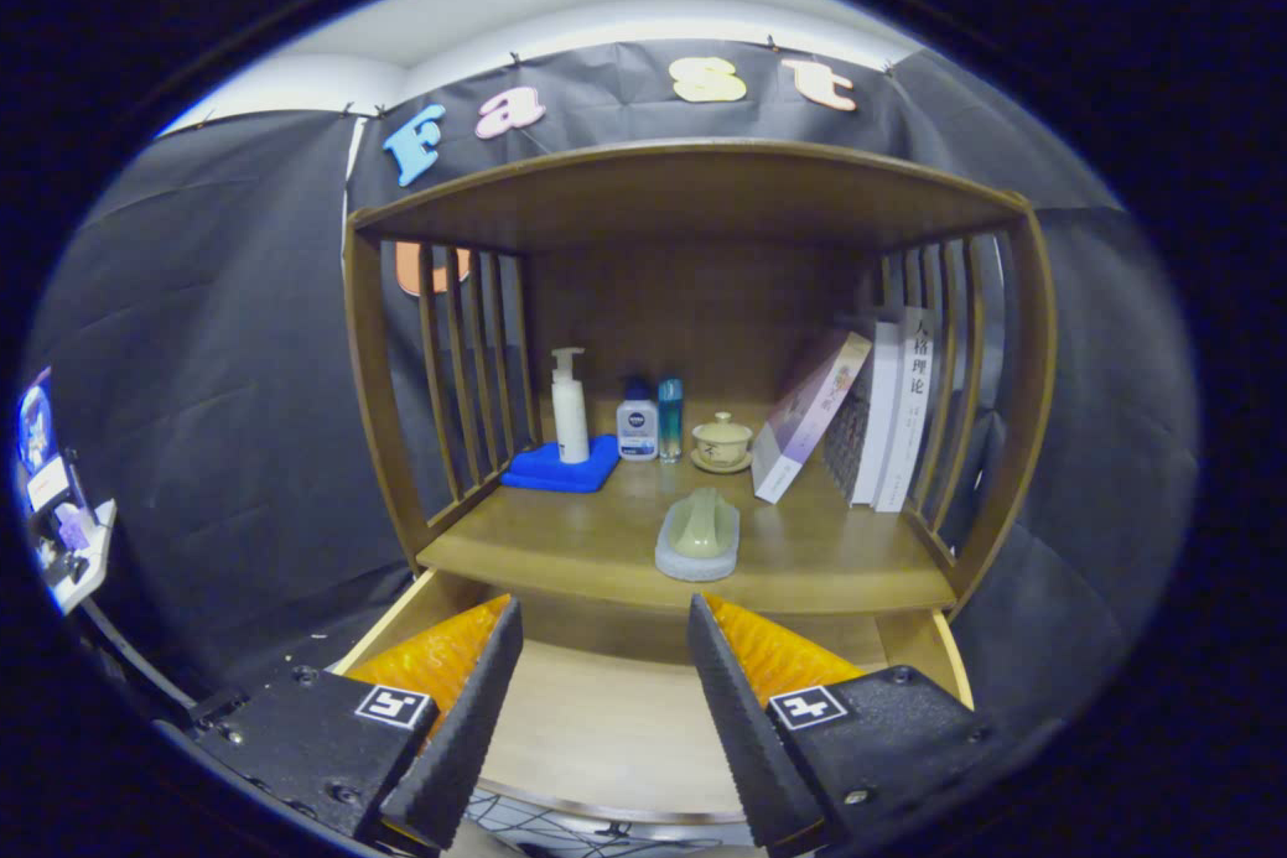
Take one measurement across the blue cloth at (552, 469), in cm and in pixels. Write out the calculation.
Actual size ≈ 16.3 cm
Edge pixels: (502, 477), (617, 461)
Size in pixels = sqrt((617 - 502)^2 + (477 - 461)^2) = 116 px
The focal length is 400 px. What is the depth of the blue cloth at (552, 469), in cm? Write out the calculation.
Distance from the camera = focal length * actual size / size in pixels = 400 * 16.3 / 116 = 56.2 cm
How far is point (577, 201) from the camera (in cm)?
29.6
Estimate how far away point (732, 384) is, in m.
0.553
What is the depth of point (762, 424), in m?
0.563
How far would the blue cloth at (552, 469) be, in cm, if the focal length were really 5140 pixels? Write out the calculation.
Distance from the camera = focal length * actual size / size in pixels = 5140 * 16.3 / 116 = 722.3 cm
